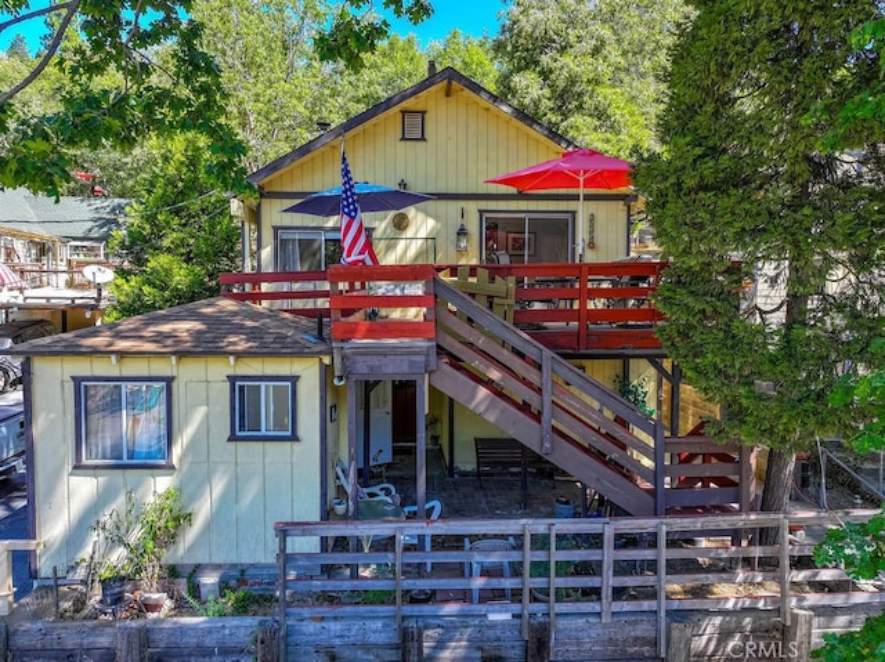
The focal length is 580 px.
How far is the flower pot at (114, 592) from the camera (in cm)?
622.3
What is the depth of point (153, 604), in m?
6.19
